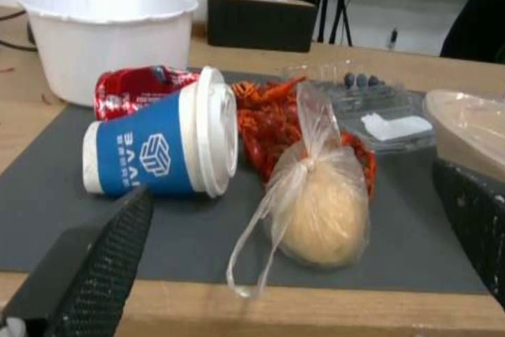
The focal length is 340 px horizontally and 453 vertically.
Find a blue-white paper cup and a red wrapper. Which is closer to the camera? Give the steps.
Blue-white paper cup: at (176, 147), depth ≈ 27.6 cm
Red wrapper: at (124, 90), depth ≈ 35.6 cm
Comparison: 27.6 < 35.6
Closer: blue-white paper cup
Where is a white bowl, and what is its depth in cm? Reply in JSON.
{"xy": [95, 30], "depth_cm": 37.5}
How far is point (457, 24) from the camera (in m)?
1.885
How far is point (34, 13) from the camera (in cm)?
37.8
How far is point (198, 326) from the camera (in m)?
0.224
